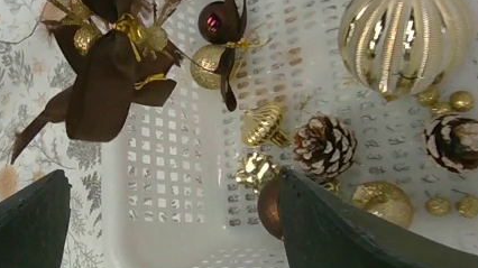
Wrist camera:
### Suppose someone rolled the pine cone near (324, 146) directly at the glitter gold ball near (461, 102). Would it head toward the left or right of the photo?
Right

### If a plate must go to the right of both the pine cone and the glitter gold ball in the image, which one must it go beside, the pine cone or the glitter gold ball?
The glitter gold ball

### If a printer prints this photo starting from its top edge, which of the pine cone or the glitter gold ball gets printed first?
The glitter gold ball

